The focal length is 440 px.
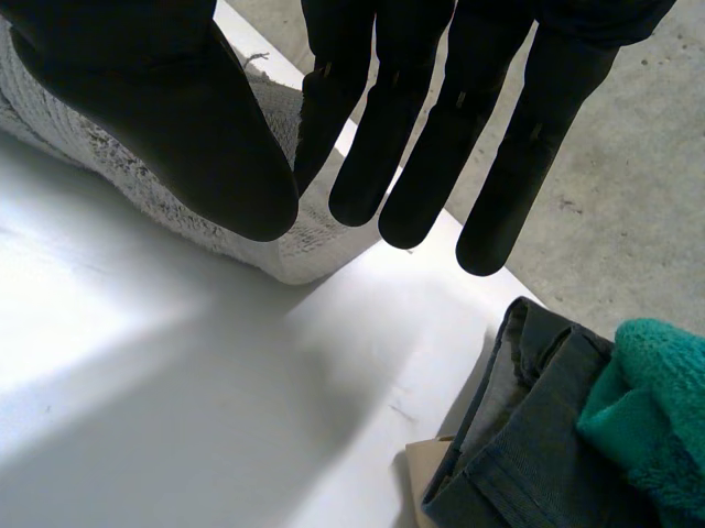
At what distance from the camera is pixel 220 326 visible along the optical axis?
181 millimetres

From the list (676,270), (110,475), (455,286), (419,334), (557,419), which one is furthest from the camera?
(676,270)

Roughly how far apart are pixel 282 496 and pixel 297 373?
2.08 inches

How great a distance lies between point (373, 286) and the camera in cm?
28.6

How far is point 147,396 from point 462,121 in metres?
0.132

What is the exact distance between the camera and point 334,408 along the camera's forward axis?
0.613 feet

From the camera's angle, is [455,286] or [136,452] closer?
[136,452]

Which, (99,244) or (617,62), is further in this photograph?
(617,62)

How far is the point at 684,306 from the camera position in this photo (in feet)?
1.608

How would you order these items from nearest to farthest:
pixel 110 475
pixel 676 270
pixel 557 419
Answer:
pixel 110 475, pixel 557 419, pixel 676 270

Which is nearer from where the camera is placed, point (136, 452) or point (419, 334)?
point (136, 452)

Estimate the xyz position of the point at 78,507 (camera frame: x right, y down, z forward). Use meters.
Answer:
(-0.070, 0.065, 0.112)

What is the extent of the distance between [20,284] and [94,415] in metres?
0.053

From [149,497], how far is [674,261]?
560mm

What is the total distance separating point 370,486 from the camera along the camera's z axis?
168mm

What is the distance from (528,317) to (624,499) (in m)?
0.154

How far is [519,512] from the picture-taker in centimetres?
12.5

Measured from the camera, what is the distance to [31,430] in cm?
11.8

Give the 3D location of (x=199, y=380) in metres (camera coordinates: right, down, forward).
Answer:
(-0.054, 0.044, 0.158)

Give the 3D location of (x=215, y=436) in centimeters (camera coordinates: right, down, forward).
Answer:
(-4.5, 6.0, 14.7)

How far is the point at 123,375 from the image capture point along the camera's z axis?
0.468 feet

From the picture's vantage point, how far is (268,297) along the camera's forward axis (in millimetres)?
211

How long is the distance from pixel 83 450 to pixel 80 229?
0.089 metres
